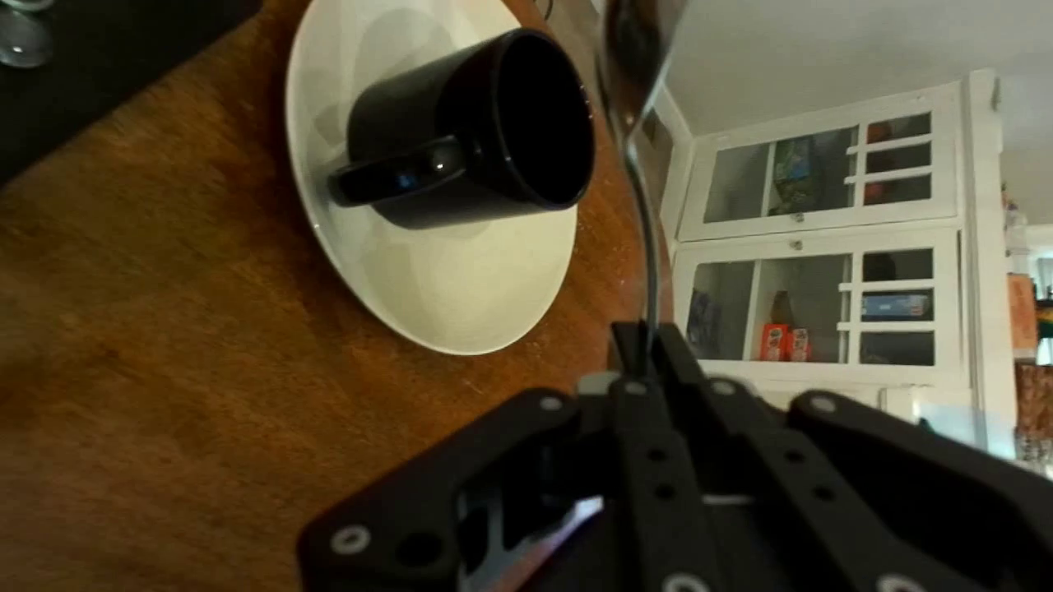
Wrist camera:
* **the black mug near (469, 131) len:** 12.3cm
* **distance camera to the black mug near (469, 131):** 25.2cm
* **the black mug near (469, 131) breadth:** 7.6cm
* **farthest of the white plate near (461, 297) and the black curved tray near (98, 73):** the white plate
